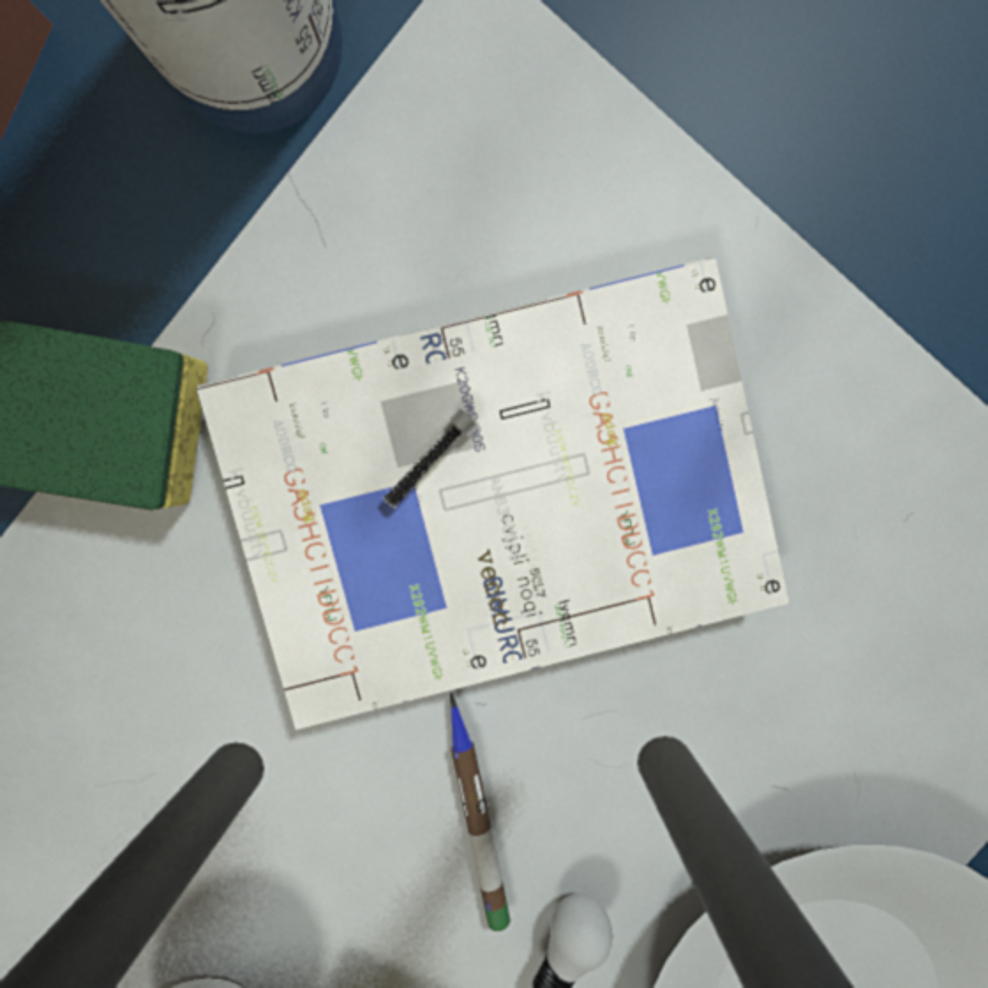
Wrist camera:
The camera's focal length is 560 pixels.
Query: From the fingertips, how far forward (along the gripper axis) is the bolt? In centimeters, please.
Result: Approx. 5.8 centimetres.
Query: how far till the fingertips are even with the pen
In centimeters, please.
Result: Estimated 7.6 centimetres.
Query: What is the distance between the camera and the bulb? In centimeters, please.
Result: Close to 21.2 centimetres.
Query: How far ahead, along the approach direction, is the sponge from the gripper fingers? In centimeters, please.
Result: 5.7 centimetres.
Query: How far must the arm move sideways so the gripper is aligned with the book? In centimeters, please.
Result: Probably 1.9 centimetres right.
Query: If the end effector should aim straight at the sponge, what in-plane move is needed? In centimeters, please.
Result: 12.4 centimetres left and 9.0 centimetres up to line up with the sponge.
Query: Forward gap along the approach axis between gripper tips and the book? In centimeters, please.
Result: It's 6.5 centimetres.
